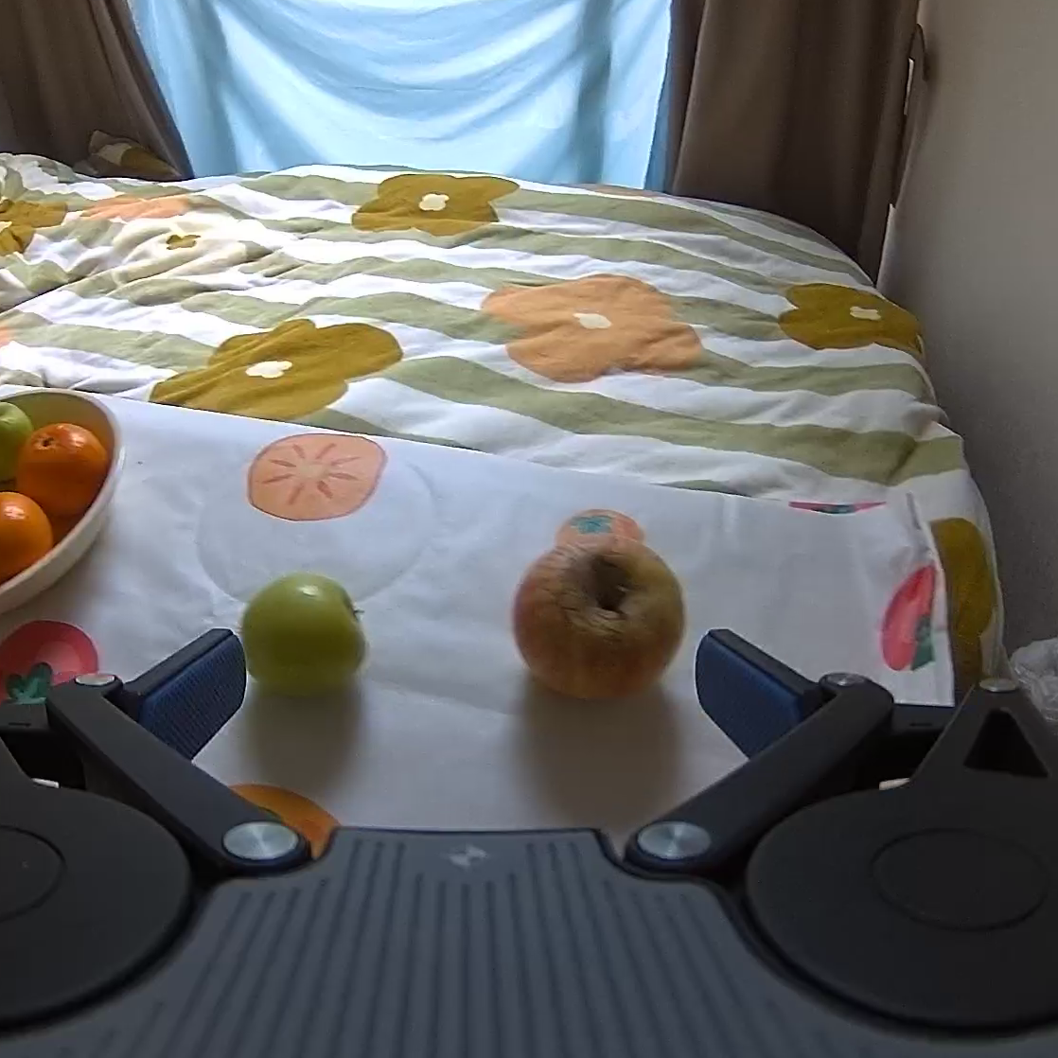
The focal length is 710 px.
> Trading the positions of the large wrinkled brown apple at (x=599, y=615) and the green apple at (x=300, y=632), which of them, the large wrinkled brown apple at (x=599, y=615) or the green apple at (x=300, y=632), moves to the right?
the green apple
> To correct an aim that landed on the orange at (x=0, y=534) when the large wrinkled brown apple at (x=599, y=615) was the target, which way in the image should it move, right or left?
right
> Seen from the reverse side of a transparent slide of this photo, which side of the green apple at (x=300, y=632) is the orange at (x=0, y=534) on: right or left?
right
